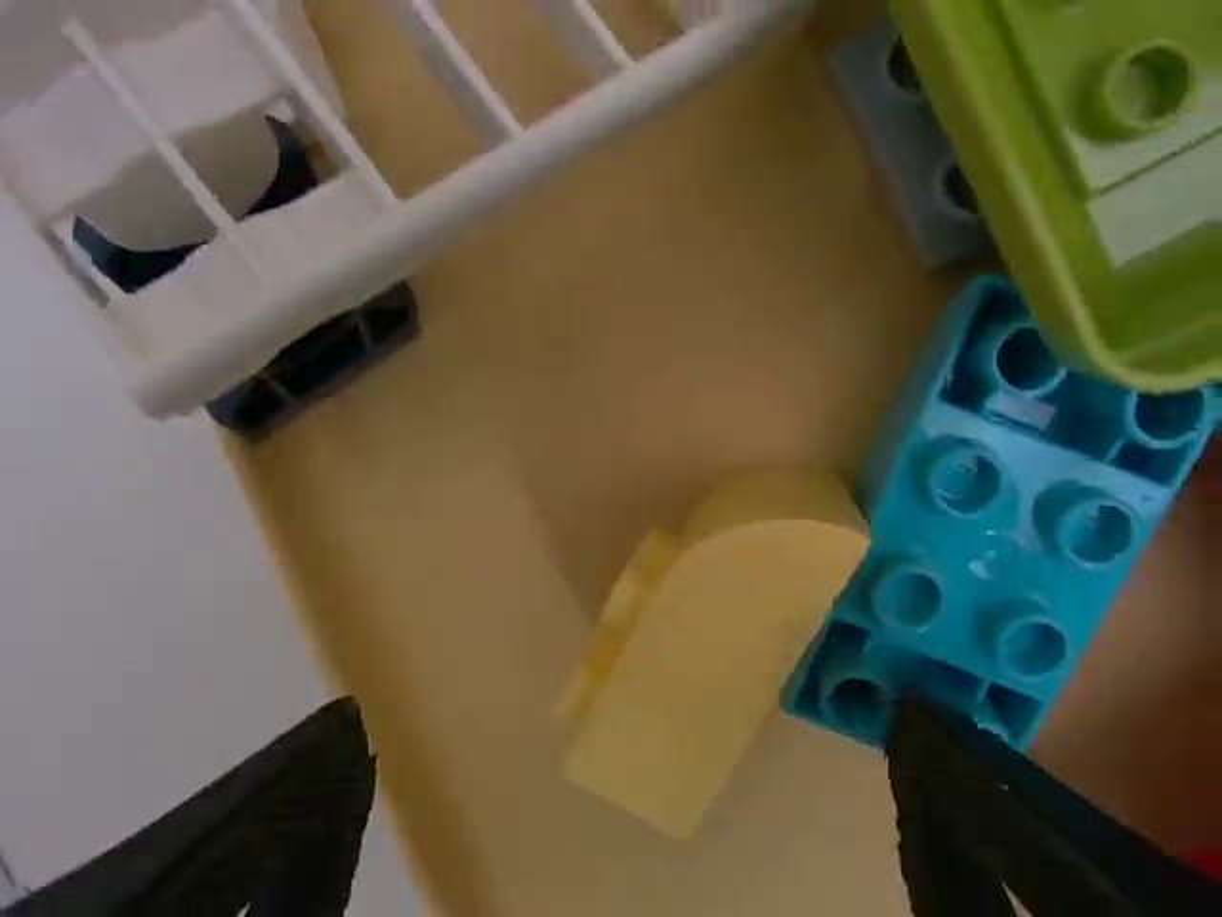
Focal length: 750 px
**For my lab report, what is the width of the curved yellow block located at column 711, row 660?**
2.6 centimeters

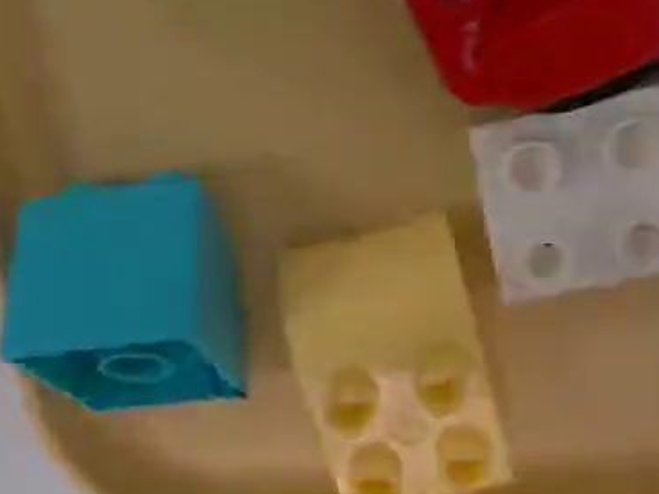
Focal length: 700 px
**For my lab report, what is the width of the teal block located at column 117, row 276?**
3.9 centimeters

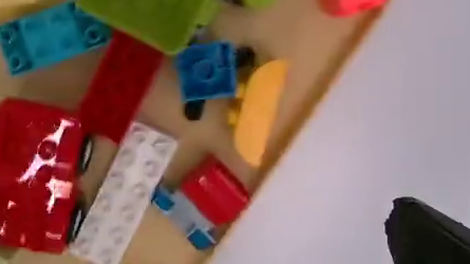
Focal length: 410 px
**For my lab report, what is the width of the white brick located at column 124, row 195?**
3.2 centimeters

